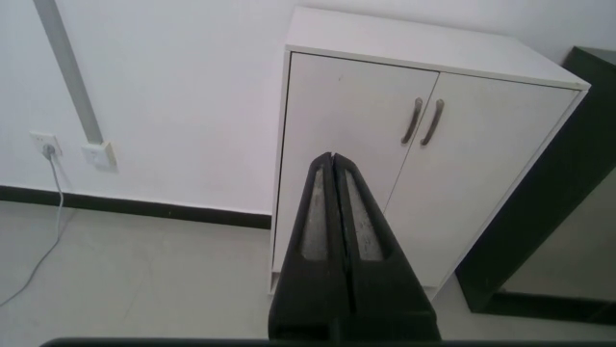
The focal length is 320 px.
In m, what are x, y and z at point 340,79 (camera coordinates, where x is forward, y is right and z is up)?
(0.473, 0.051, 0.147)

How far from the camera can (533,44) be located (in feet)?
2.25

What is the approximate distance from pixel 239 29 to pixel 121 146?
18.93 inches

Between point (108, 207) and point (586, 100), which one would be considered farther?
point (108, 207)

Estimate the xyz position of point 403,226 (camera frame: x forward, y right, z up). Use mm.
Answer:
(687, 212, -105)

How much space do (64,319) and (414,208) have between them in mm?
882

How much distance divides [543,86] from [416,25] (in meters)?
0.27

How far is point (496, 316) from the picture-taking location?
36.76 inches

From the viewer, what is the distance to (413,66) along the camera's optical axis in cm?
46.2

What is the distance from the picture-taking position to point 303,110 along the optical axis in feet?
1.65

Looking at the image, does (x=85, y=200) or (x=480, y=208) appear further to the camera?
(x=85, y=200)

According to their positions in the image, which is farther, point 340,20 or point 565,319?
point 565,319

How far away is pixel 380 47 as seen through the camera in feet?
1.60

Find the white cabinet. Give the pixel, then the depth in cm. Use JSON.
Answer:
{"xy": [366, 125], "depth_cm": 52.4}

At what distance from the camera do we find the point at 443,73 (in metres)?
0.47

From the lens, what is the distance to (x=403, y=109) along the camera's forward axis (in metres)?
0.51

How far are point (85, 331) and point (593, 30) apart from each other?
4.325ft

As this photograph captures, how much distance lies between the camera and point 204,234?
1.02 m
